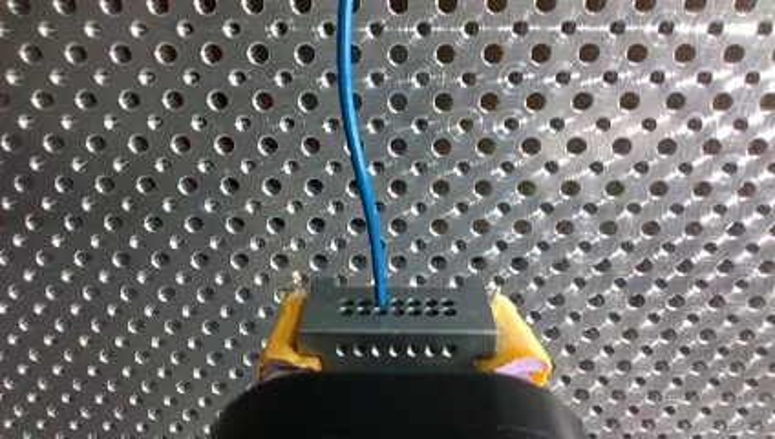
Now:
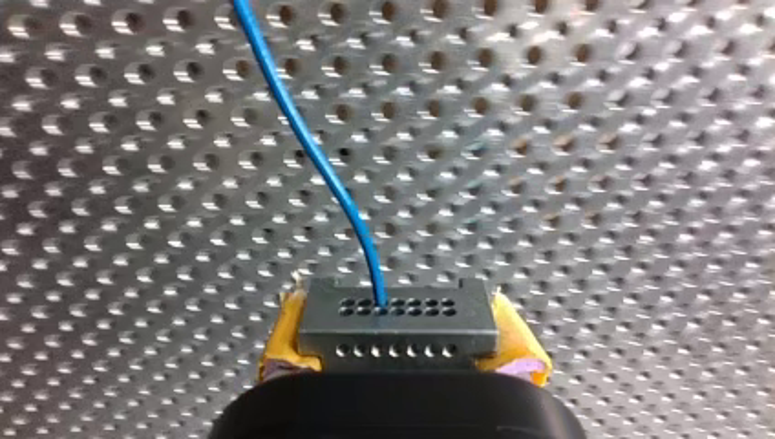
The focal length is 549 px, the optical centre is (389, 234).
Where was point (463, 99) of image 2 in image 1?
[674, 261]
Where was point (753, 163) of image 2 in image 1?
out of view
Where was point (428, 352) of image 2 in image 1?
moved
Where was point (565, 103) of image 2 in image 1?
[764, 270]
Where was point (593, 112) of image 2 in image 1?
out of view
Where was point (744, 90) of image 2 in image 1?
out of view
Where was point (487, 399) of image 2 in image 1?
on the gripper
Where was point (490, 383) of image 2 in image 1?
on the gripper
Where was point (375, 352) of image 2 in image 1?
moved
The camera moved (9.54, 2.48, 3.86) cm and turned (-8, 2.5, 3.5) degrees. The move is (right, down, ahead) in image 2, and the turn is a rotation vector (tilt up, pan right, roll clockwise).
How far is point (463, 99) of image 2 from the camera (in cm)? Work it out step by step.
Same point in image 1: (674, 261)
Lens distortion: small
With the camera's turn undone = (674, 261) rotated by (8, -2.5, -3.5) degrees = (644, 168)
Shift in x = 644 - 463 = 181 px
Pixels from centre = 644 - 389 = 255 px
Depth = (focal length × move right - pixels from centre × move ahead) / shift = (549 × 9.54 - 255 × 3.86) / 181 = (5237.46 - 984.3) / 181 = 4253.16 / 181 = 23.5 cm
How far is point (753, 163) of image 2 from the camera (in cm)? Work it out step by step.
Same point in image 1: out of view, so can't triangulate
Depth ≈ 25.7 cm
